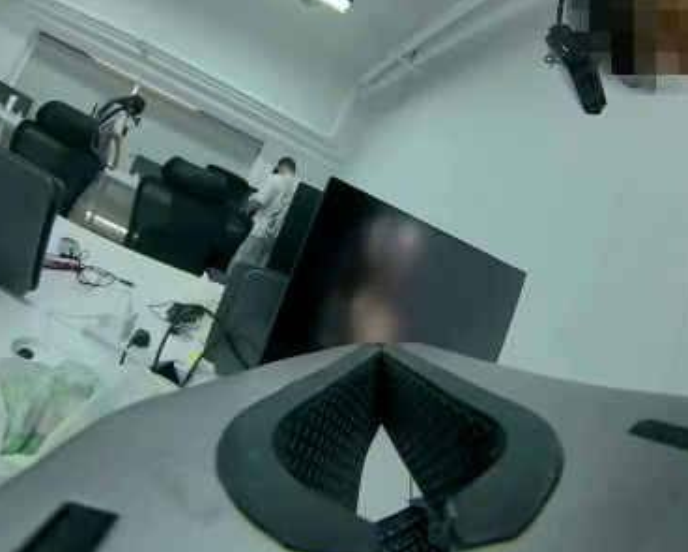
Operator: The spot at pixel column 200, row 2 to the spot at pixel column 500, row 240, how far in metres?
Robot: 3.83
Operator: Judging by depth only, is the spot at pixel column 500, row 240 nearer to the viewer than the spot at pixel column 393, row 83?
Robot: yes
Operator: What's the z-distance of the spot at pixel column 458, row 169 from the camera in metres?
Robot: 1.63
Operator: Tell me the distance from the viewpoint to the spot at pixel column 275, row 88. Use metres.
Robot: 2.74
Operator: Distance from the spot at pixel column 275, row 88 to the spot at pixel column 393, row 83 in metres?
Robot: 1.41
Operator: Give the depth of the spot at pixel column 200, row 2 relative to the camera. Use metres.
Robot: 2.08
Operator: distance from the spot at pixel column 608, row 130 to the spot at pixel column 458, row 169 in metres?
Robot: 0.92
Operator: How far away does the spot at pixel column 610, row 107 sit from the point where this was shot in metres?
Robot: 0.80
